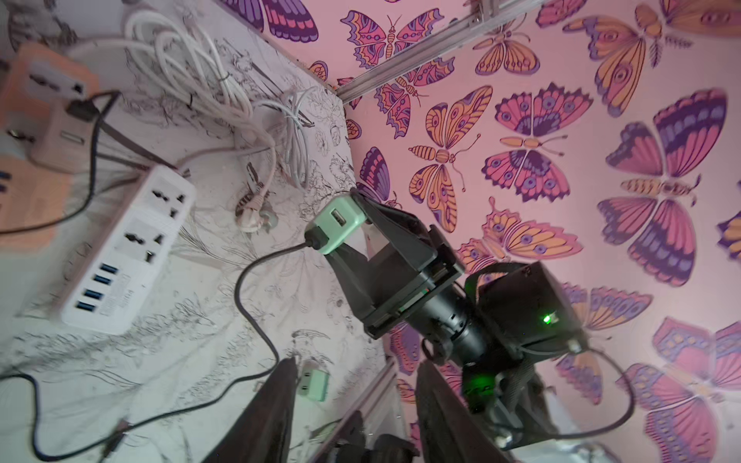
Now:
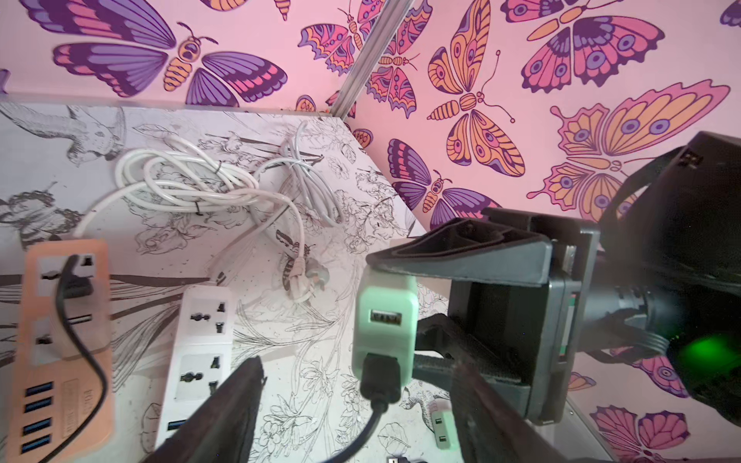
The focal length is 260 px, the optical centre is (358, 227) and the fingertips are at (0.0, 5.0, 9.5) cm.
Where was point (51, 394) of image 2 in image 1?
[6, 183]
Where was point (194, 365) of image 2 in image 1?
[140, 231]
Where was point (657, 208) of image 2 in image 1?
[500, 286]
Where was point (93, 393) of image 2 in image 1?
[47, 205]
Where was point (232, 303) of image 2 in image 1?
[191, 200]
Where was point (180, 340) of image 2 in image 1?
[136, 205]
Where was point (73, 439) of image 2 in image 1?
[17, 234]
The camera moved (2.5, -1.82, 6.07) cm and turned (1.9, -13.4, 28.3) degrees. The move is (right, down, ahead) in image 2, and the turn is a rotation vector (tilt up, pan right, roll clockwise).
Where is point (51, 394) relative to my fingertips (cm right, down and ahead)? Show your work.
In image 1: (6, 183)
Lens distortion: small
Corrected for the turn = (6, 183) rotated by (-1.9, 13.4, -28.3) degrees = (153, 322)
Disparity in x = 153 − 51 = 102 px
Pixels from centre = 153 − 358 = -205 px
Depth = (focal length × move right − pixels from centre × move ahead) / disparity = (260 × 2.5 − (-205) × 6.07) / 102 = (650 − (-1244.35)) / 102 = 1894.35 / 102 = 18.6 cm
Right of the camera ≈ -22.0 cm
Down from the camera ≈ 11.3 cm
From the fingertips = (right, down, depth) − fingertips = (-22.0, 11.3, 18.6) − (0.0, 5.0, 9.5) = (-22.0, 6.3, 9.1) cm
Would the fingertips close on that exact spot? no
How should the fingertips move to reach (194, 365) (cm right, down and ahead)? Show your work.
In image 1: (140, 231)
Lens distortion: small
Corrected for the turn = (140, 231) rotated by (-1.9, 13.4, -28.3) degrees = (250, 314)
Disparity in x = 250 − 194 = 56 px
Pixels from centre = 250 − 358 = -108 px
Depth = (focal length × move right − pixels from centre × move ahead) / disparity = (260 × 2.5 − (-108) × 6.07) / 56 = (650 − (-655.56)) / 56 = 1305.56 / 56 = 23.3 cm
Right of the camera ≈ -14.6 cm
Down from the camera ≈ 11.7 cm
From the fingertips = (right, down, depth) − fingertips = (-14.6, 11.7, 23.3) − (0.0, 5.0, 9.5) = (-14.6, 6.7, 13.8) cm
Would the fingertips close on that exact spot? no
